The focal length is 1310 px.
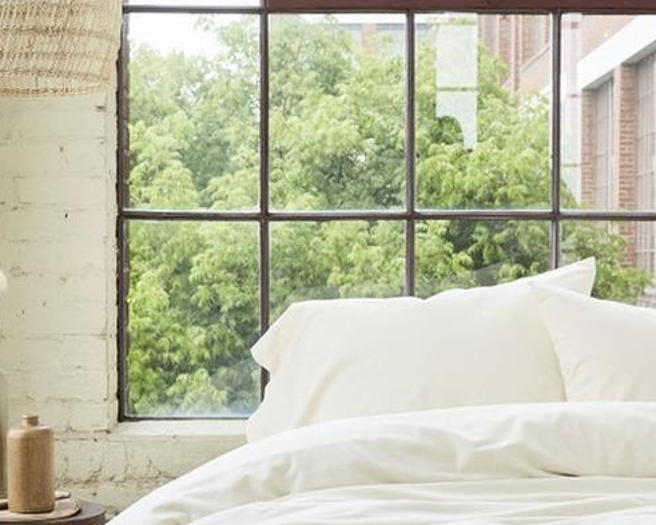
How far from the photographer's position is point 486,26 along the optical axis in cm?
378

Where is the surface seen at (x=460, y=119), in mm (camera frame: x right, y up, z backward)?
(380, 411, -3779)

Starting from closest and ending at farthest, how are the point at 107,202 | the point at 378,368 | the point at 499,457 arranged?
the point at 499,457 → the point at 378,368 → the point at 107,202

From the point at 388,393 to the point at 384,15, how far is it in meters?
1.27

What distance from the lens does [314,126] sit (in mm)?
3772

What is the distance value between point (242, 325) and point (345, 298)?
0.31m

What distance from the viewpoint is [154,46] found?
3.79 m

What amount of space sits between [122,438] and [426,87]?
1309 mm

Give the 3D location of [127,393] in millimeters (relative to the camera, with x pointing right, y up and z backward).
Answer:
(-571, -374, -3762)

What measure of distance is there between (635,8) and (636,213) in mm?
586

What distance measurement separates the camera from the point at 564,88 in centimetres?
379

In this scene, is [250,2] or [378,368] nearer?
[378,368]

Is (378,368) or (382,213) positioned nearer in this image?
(378,368)

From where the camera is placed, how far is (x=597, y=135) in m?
3.79

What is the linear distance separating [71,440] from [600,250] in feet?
5.19

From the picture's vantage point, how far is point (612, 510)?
6.98ft

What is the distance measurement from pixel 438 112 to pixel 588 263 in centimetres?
67

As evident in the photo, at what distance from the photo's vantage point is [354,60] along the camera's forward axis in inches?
149

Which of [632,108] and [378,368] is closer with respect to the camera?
[378,368]

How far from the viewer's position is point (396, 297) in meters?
3.68

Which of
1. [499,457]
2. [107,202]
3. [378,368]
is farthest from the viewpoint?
[107,202]

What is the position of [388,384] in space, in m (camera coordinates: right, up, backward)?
(0.14, -0.28, -3.04)

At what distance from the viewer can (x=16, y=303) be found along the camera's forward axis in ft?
11.8
